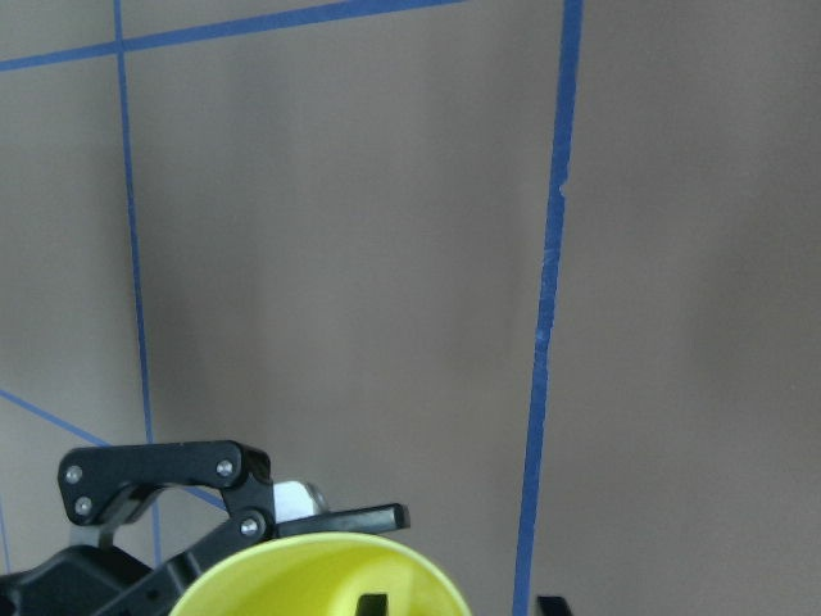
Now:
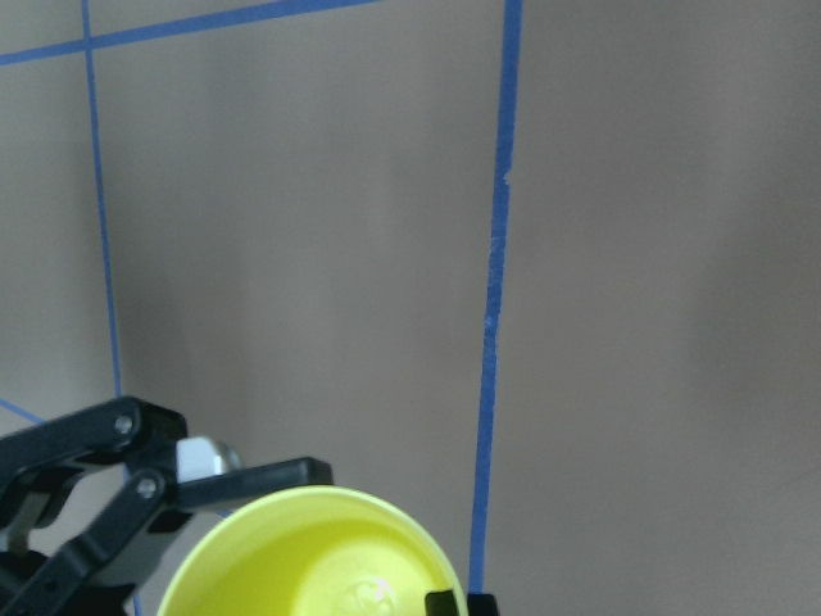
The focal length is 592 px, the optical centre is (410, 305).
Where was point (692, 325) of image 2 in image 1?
[760, 344]
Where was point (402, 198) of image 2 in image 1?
[449, 208]
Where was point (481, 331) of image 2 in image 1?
[532, 346]
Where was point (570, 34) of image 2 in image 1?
[634, 42]
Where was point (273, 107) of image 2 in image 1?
[314, 113]
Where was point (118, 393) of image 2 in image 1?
[147, 398]
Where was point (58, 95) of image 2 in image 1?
[88, 98]
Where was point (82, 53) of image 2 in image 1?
[114, 55]
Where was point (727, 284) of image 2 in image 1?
[800, 303]
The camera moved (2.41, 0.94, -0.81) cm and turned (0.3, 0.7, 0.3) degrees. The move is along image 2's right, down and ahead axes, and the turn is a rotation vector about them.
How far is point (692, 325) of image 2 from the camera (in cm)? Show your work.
Match in image 1: (760, 344)
Lens distortion: small
Corrected for the turn = (760, 344) rotated by (-0.3, -0.7, -0.3) degrees = (751, 345)
Disparity in x = 751 - 692 = 59 px
Pixels from centre = 751 - 410 = 341 px
Depth = (focal length * move right - pixels from centre * move ahead) / disparity = (592 * 2.41 - 341 * (-0.81)) / 59 = (1426.72 - (-276.21)) / 59 = 1702.93 / 59 = 28.9 cm
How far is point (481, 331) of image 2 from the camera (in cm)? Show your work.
Match in image 1: (532, 346)
Lens distortion: small
Corrected for the turn = (532, 346) rotated by (-0.3, -0.7, -0.3) degrees = (525, 348)
Disparity in x = 525 - 481 = 44 px
Pixels from centre = 525 - 410 = 115 px
Depth = (focal length * move right - pixels from centre * move ahead) / disparity = (592 * 2.41 - 115 * (-0.81)) / 44 = (1426.72 - (-93.15)) / 44 = 1519.87 / 44 = 34.5 cm
